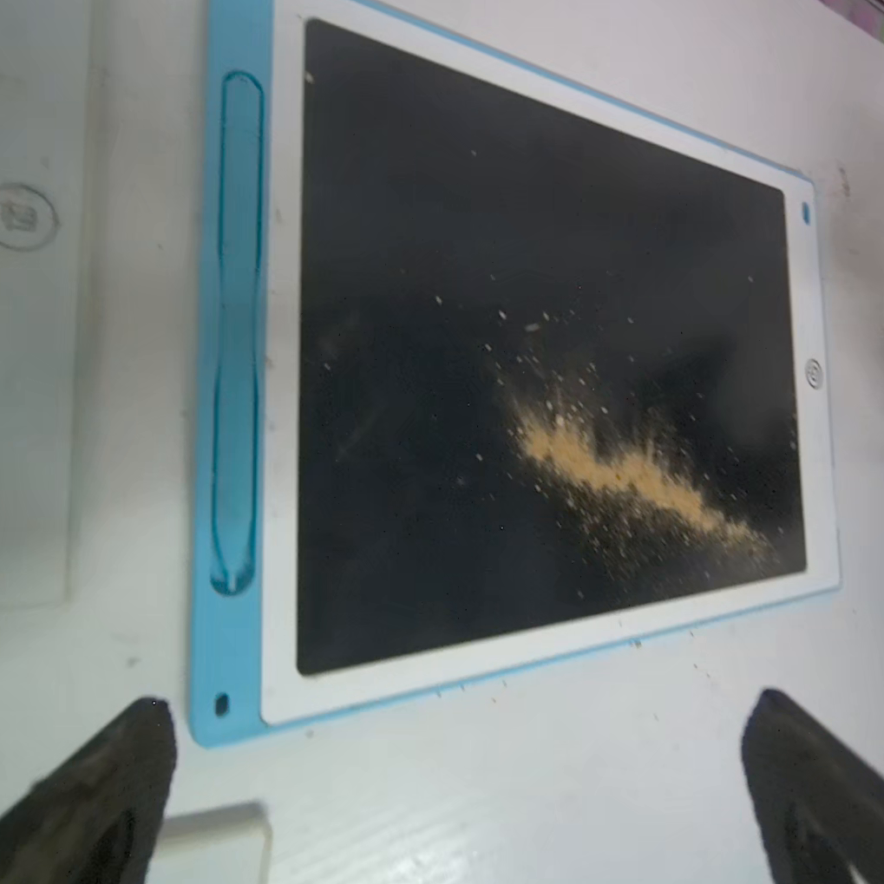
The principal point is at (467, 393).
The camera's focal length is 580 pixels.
Prompt: Give the position of the white tablet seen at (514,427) in the camera frame (x right, y down, z forward), in millimeters.
Response: (17, 10, 190)

